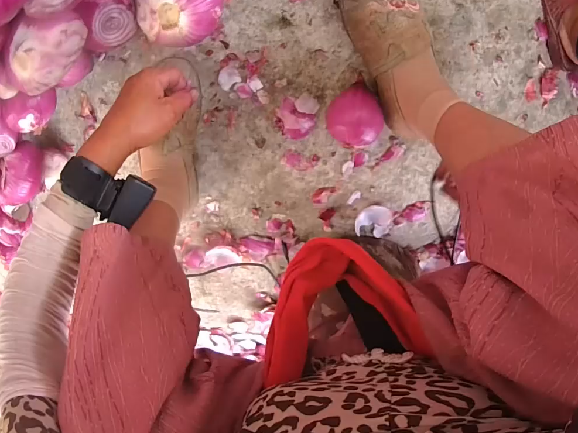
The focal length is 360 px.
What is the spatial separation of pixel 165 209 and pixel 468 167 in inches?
12.64

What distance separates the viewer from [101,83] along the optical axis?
0.411 meters

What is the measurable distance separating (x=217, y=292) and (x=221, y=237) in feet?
0.572

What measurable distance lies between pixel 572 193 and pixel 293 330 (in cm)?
25.6

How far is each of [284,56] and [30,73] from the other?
0.293 metres

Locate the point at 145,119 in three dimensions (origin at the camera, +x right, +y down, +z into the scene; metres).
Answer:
(-0.133, -0.085, 0.303)

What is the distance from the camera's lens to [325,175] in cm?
53.0

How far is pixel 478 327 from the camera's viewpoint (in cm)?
16.3

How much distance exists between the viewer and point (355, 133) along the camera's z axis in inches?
16.42

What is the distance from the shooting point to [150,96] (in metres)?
0.313

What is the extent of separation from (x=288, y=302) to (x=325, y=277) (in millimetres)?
49

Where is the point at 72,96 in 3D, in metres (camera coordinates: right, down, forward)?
(-0.307, -0.157, 0.418)

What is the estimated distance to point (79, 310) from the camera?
0.217m

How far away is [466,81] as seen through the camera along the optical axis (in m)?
0.434

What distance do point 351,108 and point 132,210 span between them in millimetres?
263

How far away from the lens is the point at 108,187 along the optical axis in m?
0.307

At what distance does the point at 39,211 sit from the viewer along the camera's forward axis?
10.40 inches

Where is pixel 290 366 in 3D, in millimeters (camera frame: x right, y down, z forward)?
(-1, 139, 315)
